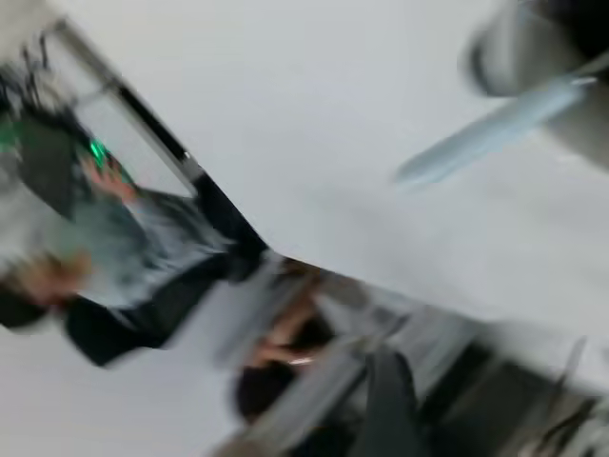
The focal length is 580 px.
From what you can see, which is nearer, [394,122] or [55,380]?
[394,122]

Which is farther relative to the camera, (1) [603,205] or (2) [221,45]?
(2) [221,45]

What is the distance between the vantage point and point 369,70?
37.1 cm

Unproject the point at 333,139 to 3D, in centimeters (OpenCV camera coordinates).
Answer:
(2.7, -7.6, 46.7)

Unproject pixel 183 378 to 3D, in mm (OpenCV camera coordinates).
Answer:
(-413, 514, 2062)

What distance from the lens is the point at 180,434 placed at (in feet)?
6.579

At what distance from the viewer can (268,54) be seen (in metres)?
0.431

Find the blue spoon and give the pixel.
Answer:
[495,132]

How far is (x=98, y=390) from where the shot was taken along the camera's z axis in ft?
6.663

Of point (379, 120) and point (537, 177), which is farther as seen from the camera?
point (379, 120)

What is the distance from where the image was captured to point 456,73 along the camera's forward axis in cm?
32.0

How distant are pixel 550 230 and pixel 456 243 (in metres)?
0.097

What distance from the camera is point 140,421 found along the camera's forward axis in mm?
2008

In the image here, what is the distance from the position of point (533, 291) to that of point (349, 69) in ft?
0.708

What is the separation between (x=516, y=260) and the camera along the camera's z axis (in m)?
0.426

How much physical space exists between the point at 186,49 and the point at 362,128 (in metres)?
0.193

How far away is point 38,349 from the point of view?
6.769 feet

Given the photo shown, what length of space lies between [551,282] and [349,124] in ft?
0.606
